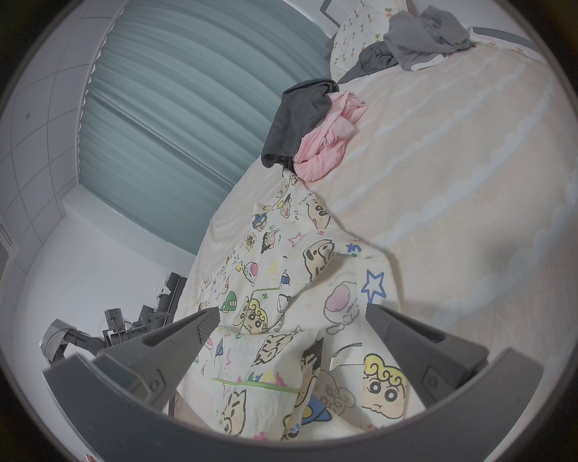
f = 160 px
- the surface at (x=207, y=168) depth estimate: 148.0 cm
- the surface at (x=153, y=247) to the surface at (x=258, y=148) depth separation: 56.3 cm
- nearer of the surface at (x=375, y=219) and the surface at (x=273, y=90): the surface at (x=375, y=219)
- the surface at (x=303, y=371) depth from viewpoint: 9.1 cm
